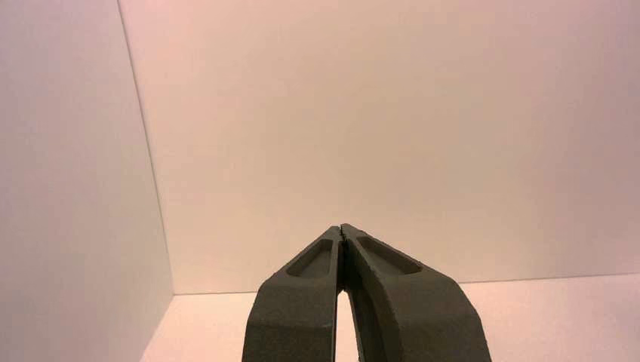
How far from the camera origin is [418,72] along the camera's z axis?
0.527 metres

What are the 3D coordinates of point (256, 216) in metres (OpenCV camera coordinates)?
(-0.116, 0.060, 0.610)

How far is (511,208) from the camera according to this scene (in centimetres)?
60.7

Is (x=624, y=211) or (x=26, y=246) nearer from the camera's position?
(x=26, y=246)

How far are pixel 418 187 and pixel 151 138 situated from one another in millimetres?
477

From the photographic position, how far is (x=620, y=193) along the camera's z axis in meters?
0.598

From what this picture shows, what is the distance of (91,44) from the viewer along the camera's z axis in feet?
1.426

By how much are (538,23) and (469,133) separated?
19.2 cm

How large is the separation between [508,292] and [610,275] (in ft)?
0.729

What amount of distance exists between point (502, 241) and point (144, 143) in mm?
682

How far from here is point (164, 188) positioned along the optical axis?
0.591 metres

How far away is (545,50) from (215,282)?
718 mm

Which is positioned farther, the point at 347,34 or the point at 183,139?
the point at 183,139

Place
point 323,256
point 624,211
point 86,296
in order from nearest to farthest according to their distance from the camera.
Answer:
1. point 323,256
2. point 86,296
3. point 624,211

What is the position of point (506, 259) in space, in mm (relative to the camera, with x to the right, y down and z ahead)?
(370, 151, 644)

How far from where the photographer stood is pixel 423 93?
537 millimetres

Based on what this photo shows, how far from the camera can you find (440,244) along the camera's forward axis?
0.632m

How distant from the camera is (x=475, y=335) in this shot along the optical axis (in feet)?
0.227

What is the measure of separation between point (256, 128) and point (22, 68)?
29.9 centimetres

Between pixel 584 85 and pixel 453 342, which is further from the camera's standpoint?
pixel 584 85

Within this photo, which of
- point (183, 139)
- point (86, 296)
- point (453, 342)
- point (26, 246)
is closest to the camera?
point (453, 342)

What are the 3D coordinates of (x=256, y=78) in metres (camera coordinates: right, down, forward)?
(-0.101, -0.170, 0.529)

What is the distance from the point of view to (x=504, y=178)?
0.587 m
